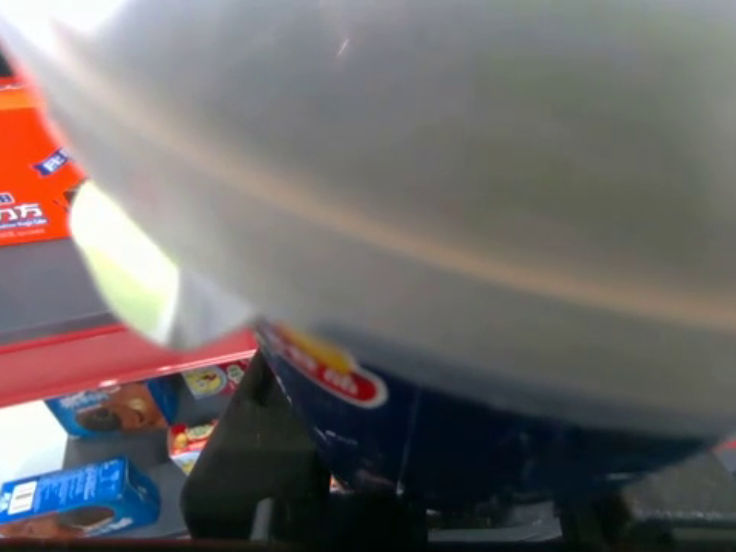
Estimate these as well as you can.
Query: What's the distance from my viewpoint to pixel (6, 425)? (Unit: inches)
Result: 29.3 inches
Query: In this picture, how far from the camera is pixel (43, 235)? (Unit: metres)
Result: 0.348 metres
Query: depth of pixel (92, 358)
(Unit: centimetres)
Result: 30.7 centimetres
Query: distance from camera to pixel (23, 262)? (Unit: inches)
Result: 13.4 inches
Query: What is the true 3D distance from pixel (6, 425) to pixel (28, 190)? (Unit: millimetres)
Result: 585 millimetres
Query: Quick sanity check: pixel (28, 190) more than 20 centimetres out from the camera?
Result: yes
